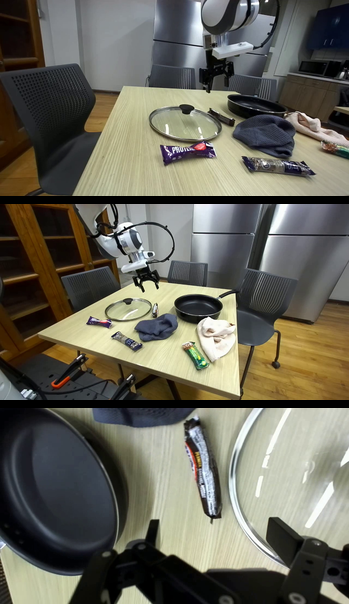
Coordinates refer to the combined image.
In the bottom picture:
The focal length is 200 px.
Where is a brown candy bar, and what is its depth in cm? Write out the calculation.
Location: (204, 468)
Edge pixels: (189, 419), (219, 518)
Span in the image = sqrt((219 - 189)^2 + (518 - 419)^2) = 103 px
Physical span ≈ 13.5 cm
Depth = focal length * physical span / span in the image = 200 * 13.5 / 103 = 26.2 cm
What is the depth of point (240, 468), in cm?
26.6
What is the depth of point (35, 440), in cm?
33.3
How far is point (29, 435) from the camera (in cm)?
33.2
